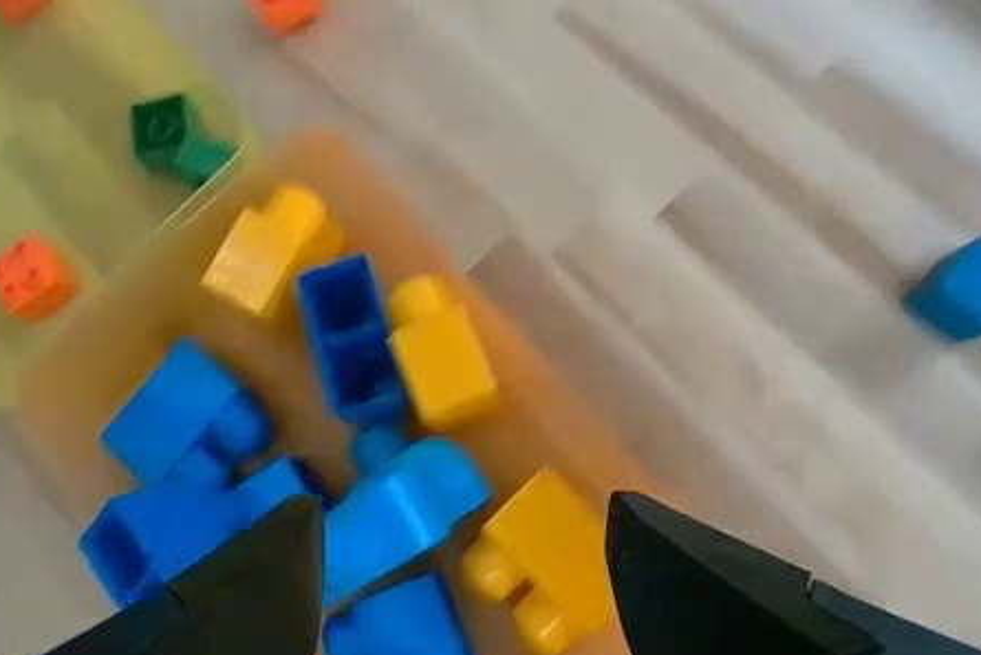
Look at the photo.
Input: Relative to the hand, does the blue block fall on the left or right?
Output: Right.
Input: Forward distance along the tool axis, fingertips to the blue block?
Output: 191 mm.
